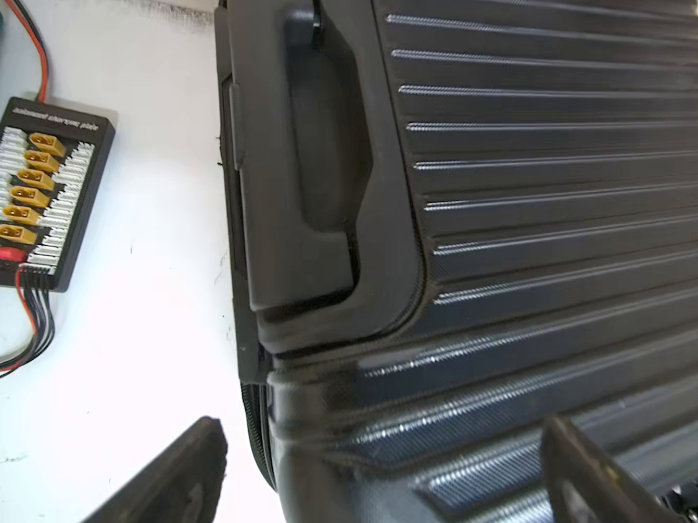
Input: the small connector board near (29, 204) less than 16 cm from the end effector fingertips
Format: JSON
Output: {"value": false}
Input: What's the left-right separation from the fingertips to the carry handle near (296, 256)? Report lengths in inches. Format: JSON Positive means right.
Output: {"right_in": -1.4}
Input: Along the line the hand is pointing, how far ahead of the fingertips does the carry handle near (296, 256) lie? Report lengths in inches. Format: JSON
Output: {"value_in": 2.4}
